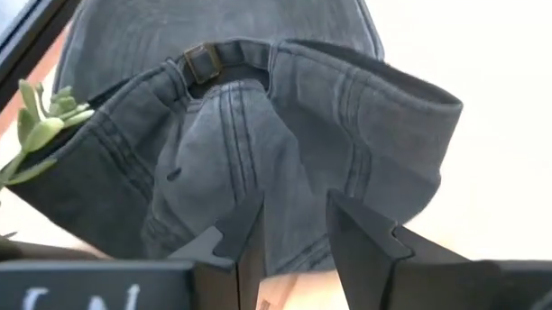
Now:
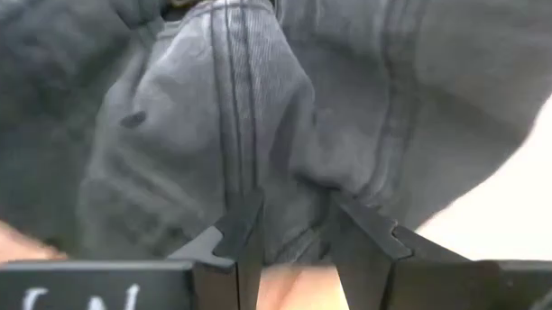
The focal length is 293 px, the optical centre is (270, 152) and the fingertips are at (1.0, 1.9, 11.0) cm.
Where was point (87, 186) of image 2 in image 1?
[147, 223]
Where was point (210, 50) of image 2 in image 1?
[220, 120]
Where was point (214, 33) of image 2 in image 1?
[222, 110]
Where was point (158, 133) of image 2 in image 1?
[189, 182]
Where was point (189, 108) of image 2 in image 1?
[208, 161]
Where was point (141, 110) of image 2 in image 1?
[179, 167]
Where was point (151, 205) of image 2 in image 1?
[187, 235]
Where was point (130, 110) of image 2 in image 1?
[173, 168]
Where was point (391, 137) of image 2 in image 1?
[355, 178]
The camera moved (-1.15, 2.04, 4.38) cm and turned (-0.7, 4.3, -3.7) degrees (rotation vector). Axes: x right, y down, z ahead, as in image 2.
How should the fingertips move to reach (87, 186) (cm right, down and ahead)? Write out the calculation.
In image 1: (147, 223)
Lens distortion: small
With the camera's turn undone = (147, 223) rotated by (0.7, -4.3, 3.7) degrees = (116, 213)
Disparity in x = 116 - 87 = 29 px
Pixels from centre = 116 - 270 = -154 px
Depth = (focal length · move right - pixels from centre · move ahead) / disparity = (293 · (-1.15) - (-154) · 4.38) / 29 = (-336.95 - (-674.52)) / 29 = 337.57 / 29 = 11.6 cm
Right of the camera = (x - centre x) · depth / focal length = (87 - 270) · 11.6 / 293 = -7.2 cm
Down from the camera = (y - centre y) · depth / focal length = (186 - 152) · 11.6 / 293 = 1.3 cm
From the fingertips = (right, down, depth) - fingertips = (-7.2, 1.3, 11.6) - (1.0, 1.9, 11.0) = (-8.2, -0.6, 0.6) cm
Would the fingertips close on that exact spot? no
